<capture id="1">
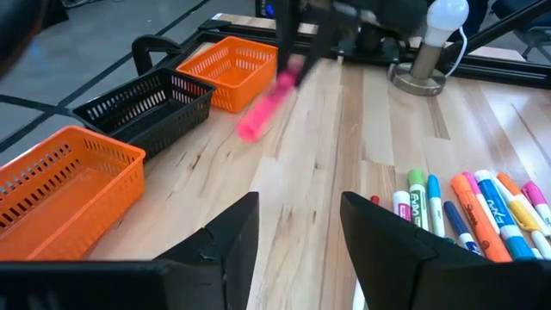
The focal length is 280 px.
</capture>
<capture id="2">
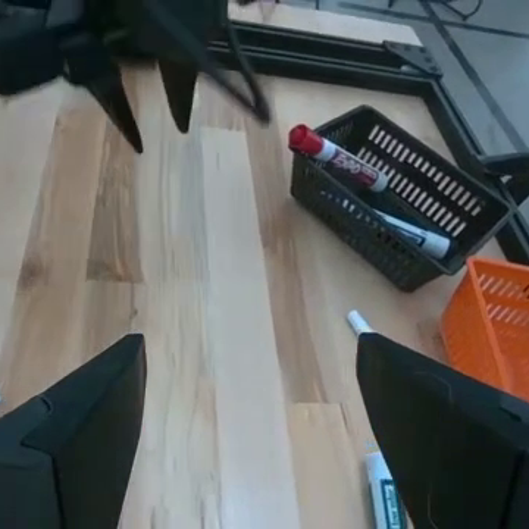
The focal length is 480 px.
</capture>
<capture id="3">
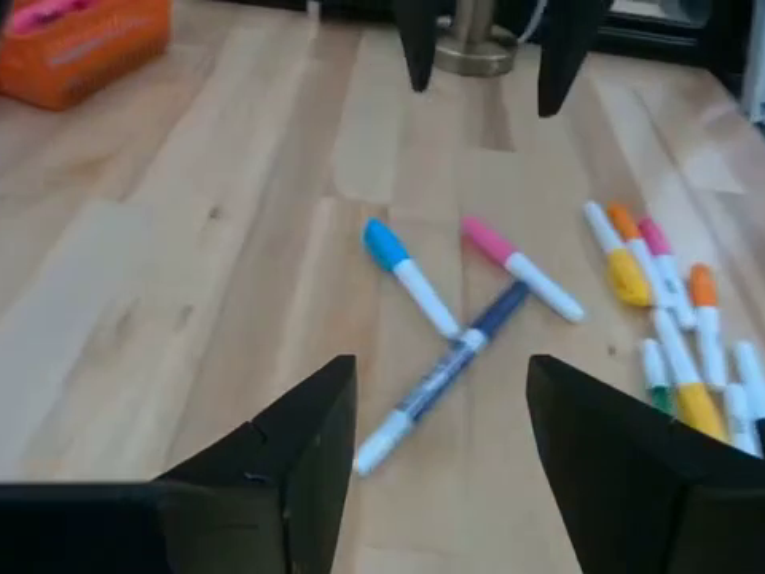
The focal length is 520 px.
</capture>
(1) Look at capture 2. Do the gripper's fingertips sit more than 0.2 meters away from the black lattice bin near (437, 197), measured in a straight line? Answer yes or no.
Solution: yes
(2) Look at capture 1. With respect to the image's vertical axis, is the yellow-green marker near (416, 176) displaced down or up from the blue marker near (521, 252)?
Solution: up
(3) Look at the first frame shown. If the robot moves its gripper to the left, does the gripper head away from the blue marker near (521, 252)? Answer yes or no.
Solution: yes
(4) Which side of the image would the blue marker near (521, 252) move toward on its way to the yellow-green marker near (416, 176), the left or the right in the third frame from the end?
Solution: left
